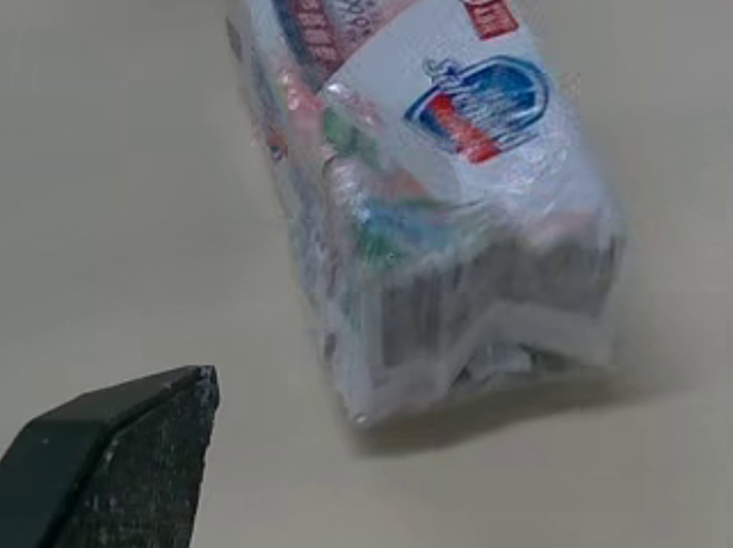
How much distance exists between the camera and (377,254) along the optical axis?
5.77 inches

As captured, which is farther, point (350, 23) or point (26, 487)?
point (350, 23)

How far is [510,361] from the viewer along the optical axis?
16.3 centimetres

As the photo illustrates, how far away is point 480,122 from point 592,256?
0.119 ft

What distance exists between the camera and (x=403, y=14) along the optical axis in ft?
0.65

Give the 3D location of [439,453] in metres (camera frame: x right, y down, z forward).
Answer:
(0.014, 0.034, 0.169)

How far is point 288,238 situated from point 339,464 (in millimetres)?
66

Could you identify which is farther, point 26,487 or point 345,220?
point 345,220

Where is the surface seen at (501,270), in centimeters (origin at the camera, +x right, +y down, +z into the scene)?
(2.3, -0.1, 15.2)

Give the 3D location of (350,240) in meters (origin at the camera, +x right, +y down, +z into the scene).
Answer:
(-0.002, -0.005, 0.151)

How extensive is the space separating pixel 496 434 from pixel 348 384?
32 mm

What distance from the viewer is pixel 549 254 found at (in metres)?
0.15

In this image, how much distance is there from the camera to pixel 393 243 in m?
0.15

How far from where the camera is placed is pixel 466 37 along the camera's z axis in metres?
0.19

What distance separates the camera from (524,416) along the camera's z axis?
0.576 feet

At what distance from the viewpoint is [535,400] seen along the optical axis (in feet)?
0.58

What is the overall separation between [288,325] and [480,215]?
59 millimetres

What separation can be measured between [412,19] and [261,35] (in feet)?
0.11

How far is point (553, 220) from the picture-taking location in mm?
153
